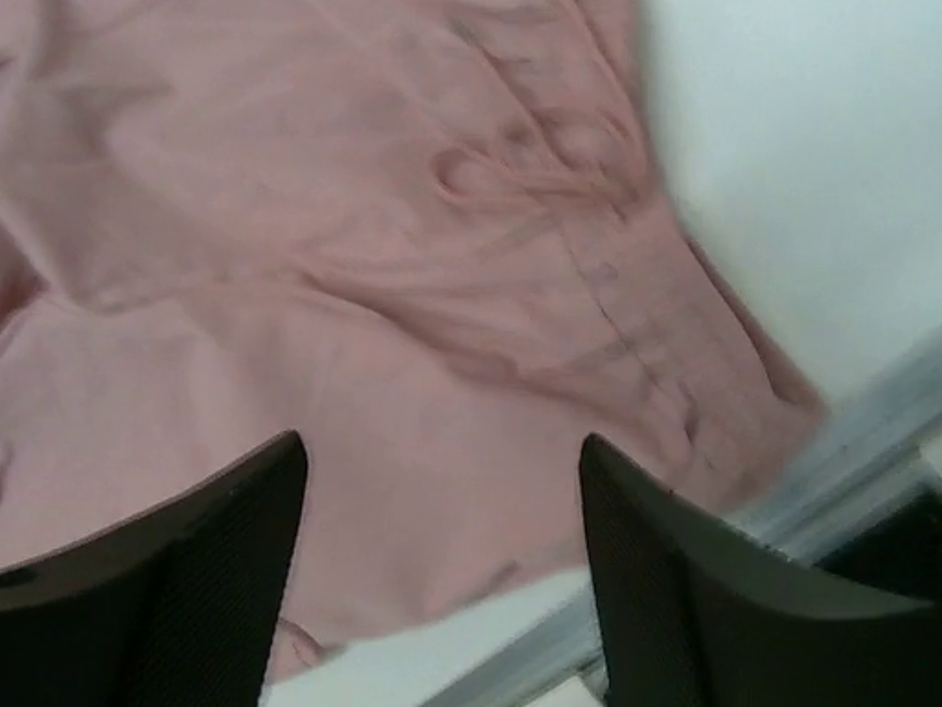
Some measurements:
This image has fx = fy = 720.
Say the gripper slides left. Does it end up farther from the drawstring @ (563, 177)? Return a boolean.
true
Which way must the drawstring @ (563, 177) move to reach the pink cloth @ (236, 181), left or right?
left
